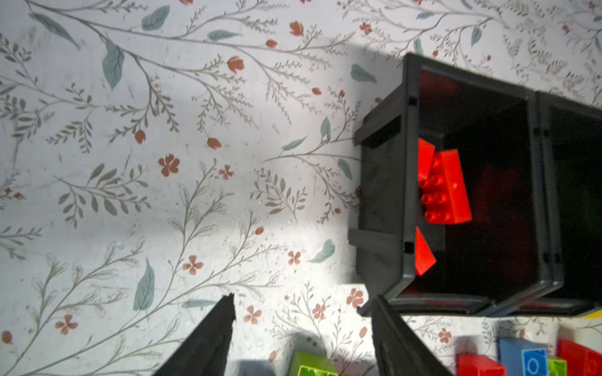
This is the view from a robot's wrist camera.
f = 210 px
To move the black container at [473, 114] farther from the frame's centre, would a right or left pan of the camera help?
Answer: Left.
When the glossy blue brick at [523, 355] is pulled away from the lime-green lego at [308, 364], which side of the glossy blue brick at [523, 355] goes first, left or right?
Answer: Right.
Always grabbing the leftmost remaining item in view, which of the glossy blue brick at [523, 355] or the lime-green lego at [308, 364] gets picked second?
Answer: The glossy blue brick.
